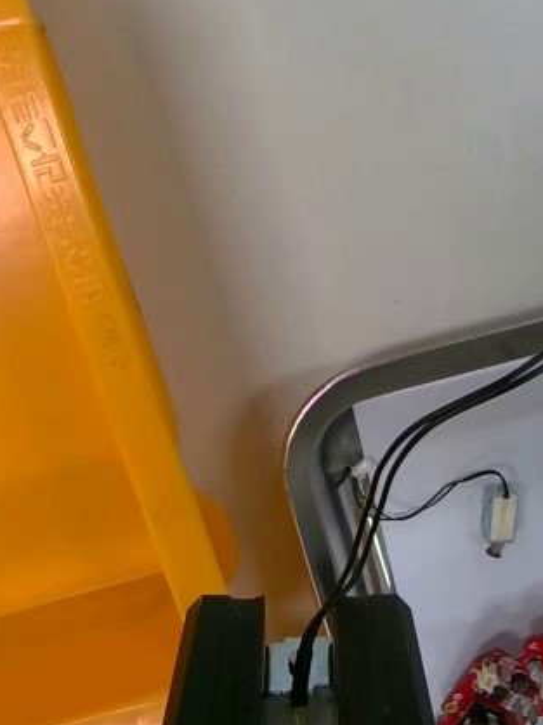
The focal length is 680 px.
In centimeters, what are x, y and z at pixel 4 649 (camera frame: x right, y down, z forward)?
(-10.1, 10.8, 27.5)

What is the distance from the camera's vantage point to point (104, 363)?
0.195 m

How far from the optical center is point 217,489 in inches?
10.98

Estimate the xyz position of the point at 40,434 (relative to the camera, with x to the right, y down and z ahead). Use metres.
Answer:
(-0.089, 0.027, 0.272)

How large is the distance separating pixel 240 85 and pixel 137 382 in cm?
11.5

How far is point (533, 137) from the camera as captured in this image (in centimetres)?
24.0

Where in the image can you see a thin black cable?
(453,408)

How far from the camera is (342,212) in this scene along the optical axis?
249 millimetres

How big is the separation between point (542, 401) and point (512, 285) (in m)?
0.048

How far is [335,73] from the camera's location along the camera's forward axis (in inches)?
9.25

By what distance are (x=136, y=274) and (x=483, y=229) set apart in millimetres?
131

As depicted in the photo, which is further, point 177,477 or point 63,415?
point 63,415

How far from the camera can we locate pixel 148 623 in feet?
0.855

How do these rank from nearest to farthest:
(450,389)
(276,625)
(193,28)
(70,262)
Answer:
(70,262), (193,28), (450,389), (276,625)

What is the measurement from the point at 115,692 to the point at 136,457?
8.6cm

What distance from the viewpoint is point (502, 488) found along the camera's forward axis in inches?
10.61

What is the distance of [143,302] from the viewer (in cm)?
25.9

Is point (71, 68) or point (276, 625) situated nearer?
point (71, 68)
